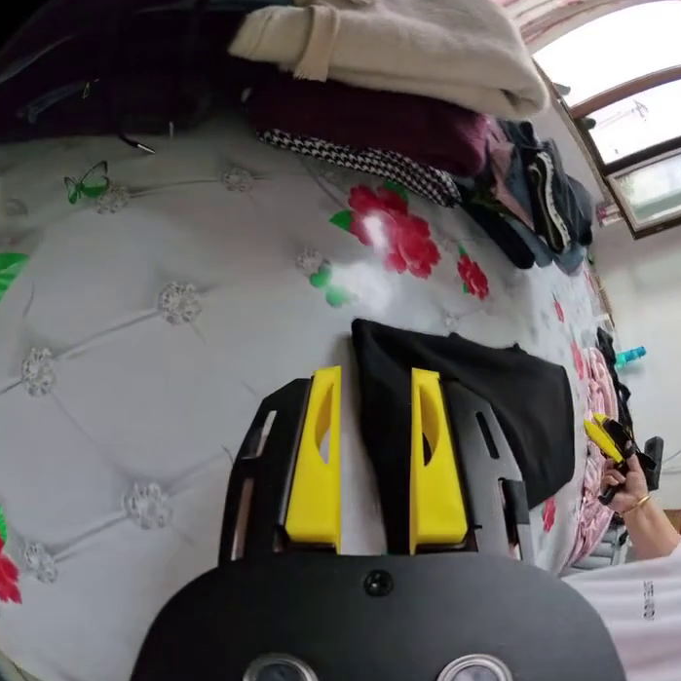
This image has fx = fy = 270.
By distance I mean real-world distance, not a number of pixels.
d(the spot at pixel (180, 384), the spot at pixel (165, 467)): 5.4 centimetres.
d(the spot at pixel (231, 518), the spot at pixel (493, 381)): 33.5 centimetres.
d(the spot at pixel (459, 135), the spot at pixel (471, 301)): 22.0 centimetres.
depth at the spot at pixel (459, 135): 20.9 centimetres.
camera depth of the spot at pixel (493, 381): 31.0 centimetres.
camera depth of the spot at pixel (180, 384): 16.5 centimetres.
